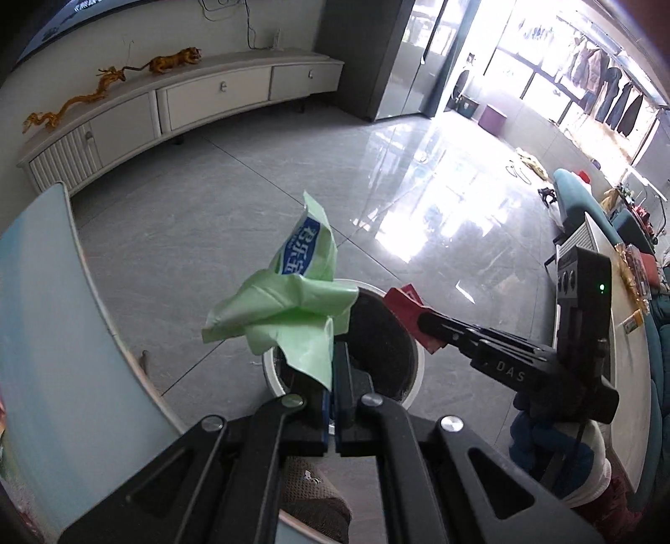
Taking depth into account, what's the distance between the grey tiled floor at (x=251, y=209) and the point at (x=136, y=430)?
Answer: about 0.824 metres
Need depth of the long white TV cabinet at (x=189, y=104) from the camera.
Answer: about 0.789 metres
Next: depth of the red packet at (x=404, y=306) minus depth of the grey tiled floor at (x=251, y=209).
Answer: about -0.623 metres
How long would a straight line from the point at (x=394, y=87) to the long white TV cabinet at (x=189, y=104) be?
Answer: about 1.255 metres
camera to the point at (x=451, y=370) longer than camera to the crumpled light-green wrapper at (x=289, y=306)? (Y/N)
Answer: Y
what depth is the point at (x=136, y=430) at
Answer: about 0.103 metres
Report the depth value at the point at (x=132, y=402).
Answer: about 0.111 metres
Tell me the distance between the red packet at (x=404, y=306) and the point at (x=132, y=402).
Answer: about 0.219 metres
